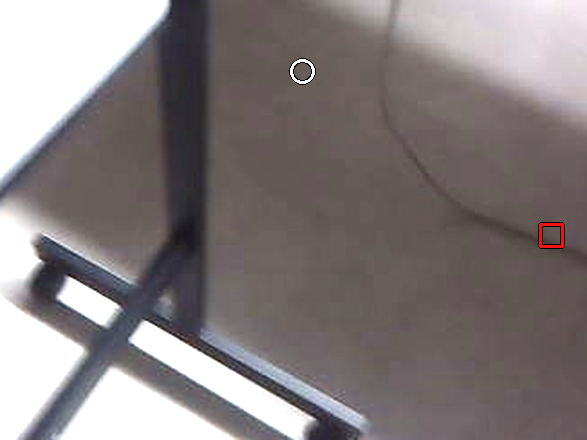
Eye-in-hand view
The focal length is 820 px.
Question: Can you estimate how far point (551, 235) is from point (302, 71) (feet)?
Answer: 1.7ft.

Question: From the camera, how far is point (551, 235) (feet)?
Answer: 4.5ft.

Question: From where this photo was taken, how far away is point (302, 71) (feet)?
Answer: 5.0ft.

